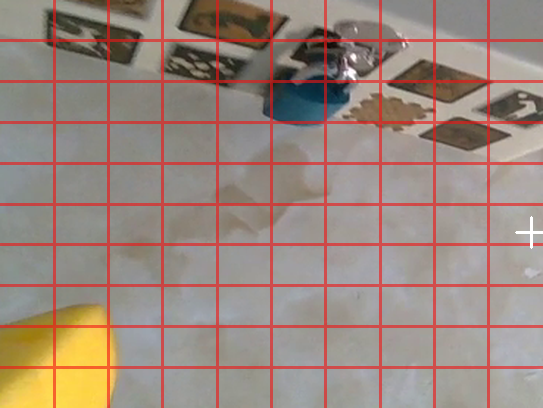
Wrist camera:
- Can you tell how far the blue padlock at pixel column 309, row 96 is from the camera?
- 7.9 inches
